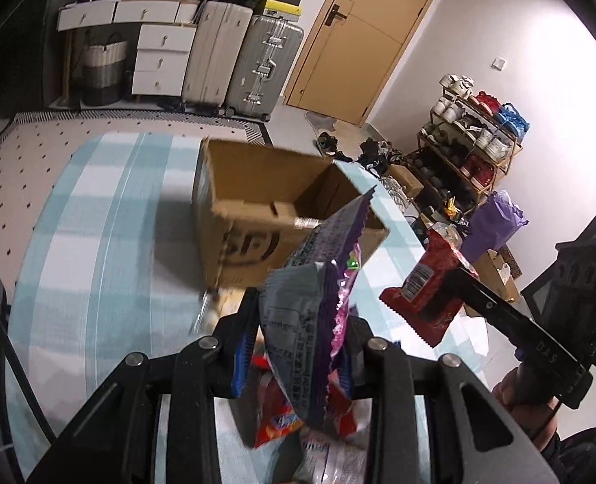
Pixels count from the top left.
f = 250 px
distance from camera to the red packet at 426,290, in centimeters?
17.7 centimeters
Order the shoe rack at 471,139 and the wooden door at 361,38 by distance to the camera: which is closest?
The shoe rack
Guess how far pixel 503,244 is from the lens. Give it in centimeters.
116.3 centimeters
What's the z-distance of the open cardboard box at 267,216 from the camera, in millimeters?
214 millimeters
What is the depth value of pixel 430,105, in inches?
69.8 inches
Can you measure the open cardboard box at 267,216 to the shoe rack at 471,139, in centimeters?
163.9 centimeters
